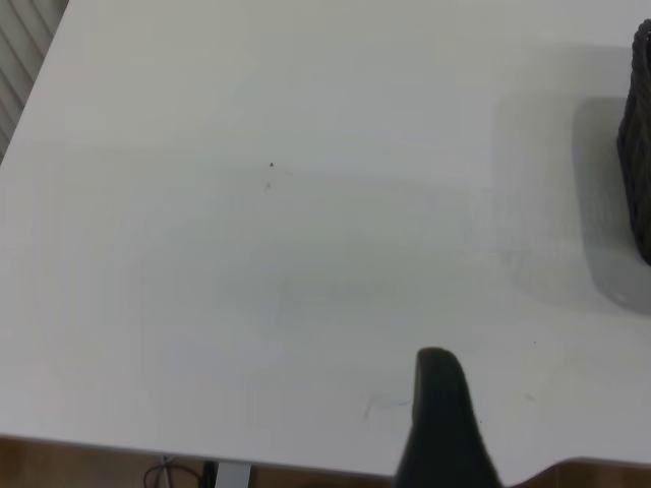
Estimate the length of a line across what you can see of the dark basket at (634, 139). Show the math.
True size ≈ 14.5 cm
Edges: (634, 39), (634, 235)
Size in pixels = 235 - 39 = 196 px
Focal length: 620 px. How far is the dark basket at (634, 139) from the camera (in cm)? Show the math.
Depth = focal length * true size / size in pixels = 620 * 14.5 / 196 = 45.9 cm
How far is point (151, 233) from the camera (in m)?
0.473
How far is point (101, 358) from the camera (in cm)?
42.9
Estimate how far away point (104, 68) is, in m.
0.543
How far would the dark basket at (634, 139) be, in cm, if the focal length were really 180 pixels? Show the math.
Depth = focal length * true size / size in pixels = 180 * 14.5 / 196 = 13.3 cm
